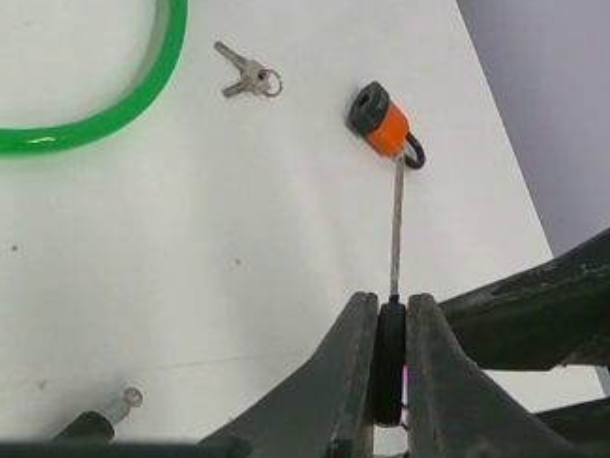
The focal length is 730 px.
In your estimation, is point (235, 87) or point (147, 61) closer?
point (147, 61)

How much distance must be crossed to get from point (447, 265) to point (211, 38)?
235 millimetres

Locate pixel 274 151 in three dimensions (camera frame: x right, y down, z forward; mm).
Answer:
(-18, -50, 476)

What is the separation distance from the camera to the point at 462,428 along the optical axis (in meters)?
0.08

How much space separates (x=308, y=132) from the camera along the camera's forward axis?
1.659 feet

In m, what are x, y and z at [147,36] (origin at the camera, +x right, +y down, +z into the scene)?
(-0.092, -0.114, 0.446)

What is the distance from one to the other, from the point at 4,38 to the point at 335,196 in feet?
0.71

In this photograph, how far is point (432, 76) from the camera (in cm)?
65.4

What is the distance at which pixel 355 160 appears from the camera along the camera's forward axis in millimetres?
528

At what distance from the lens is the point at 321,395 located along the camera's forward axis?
0.10 m

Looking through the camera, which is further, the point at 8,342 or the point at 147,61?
the point at 147,61

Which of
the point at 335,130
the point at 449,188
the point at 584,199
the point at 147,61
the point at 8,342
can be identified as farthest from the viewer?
the point at 584,199

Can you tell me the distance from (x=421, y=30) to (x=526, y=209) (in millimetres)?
195

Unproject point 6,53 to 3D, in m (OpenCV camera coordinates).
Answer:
(-0.146, -0.087, 0.380)

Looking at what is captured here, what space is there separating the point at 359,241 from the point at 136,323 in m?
0.18

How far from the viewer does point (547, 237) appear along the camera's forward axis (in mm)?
731

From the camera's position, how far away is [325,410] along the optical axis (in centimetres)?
8.9

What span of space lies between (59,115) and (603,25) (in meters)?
0.54

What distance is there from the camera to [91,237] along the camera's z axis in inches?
14.48

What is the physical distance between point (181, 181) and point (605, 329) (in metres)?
0.29

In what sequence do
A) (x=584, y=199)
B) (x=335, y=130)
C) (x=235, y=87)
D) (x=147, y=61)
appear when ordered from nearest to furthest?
(x=147, y=61) → (x=235, y=87) → (x=335, y=130) → (x=584, y=199)

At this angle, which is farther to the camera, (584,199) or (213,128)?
(584,199)

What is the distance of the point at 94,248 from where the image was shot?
366 mm
